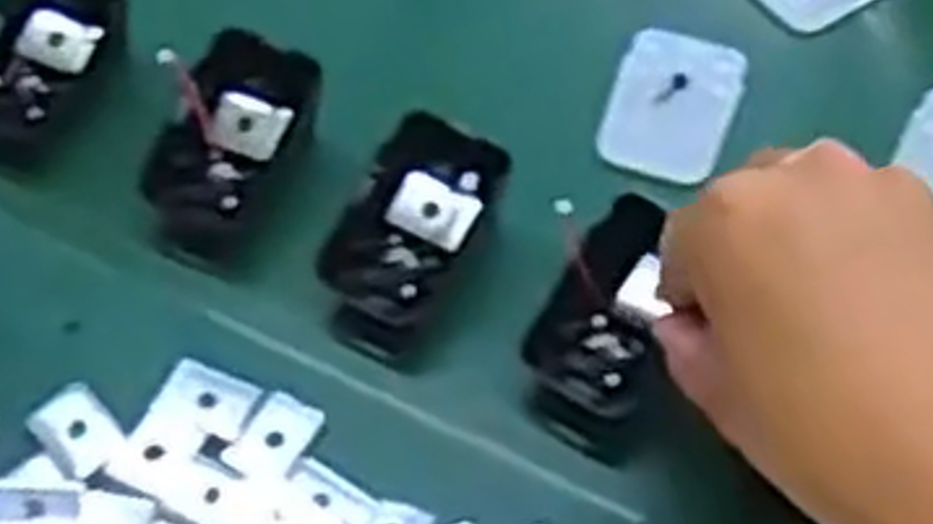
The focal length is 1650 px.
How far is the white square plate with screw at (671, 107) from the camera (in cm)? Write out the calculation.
Edges: (694, 37), (647, 179)
Actual size ≈ 5.7 cm
Size in the image = √((694 - 647)² + (179 - 37)²) = 150 px
Depth = focal length · actual size / size in the image = 1650 · 5.7 / 150 = 62.7 cm
